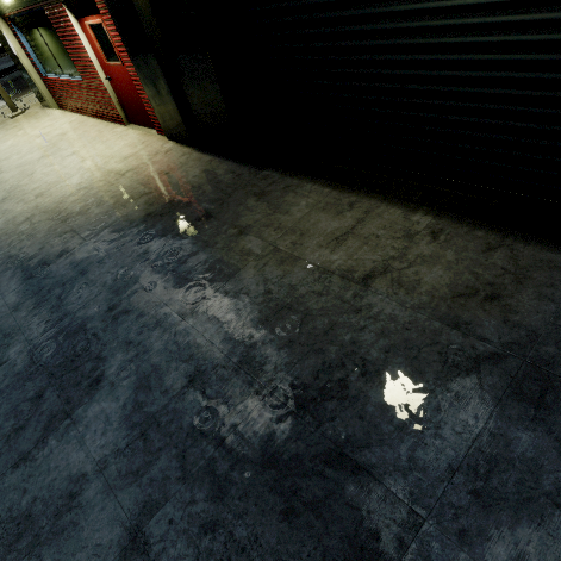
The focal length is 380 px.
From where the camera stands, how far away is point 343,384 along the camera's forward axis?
9.33ft

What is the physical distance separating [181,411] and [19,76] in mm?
24678

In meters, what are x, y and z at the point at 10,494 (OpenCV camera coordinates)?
(-2.05, 1.62, 2.82)

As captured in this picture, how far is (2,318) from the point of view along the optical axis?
4.39 metres

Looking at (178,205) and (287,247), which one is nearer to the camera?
(287,247)

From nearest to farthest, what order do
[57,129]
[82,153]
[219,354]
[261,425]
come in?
[261,425], [219,354], [82,153], [57,129]

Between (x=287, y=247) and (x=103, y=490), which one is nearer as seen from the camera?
(x=103, y=490)

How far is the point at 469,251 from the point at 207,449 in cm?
273

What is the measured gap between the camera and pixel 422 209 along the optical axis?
13.1 ft

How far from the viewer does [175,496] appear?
2554mm

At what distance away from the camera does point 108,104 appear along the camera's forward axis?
8.54 meters

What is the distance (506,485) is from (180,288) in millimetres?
3121

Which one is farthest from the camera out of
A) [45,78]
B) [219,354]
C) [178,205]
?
[45,78]

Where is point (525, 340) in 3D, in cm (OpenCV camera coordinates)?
(171, 41, 277)

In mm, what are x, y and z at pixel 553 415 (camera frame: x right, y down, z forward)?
(1638, 809, 2408)

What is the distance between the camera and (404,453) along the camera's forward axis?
7.99ft

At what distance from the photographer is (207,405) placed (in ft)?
9.75

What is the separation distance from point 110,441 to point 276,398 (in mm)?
1356

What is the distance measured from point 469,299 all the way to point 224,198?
327cm

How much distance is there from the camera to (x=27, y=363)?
3.75 metres

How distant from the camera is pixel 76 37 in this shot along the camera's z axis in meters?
7.48

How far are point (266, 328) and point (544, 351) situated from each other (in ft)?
6.68
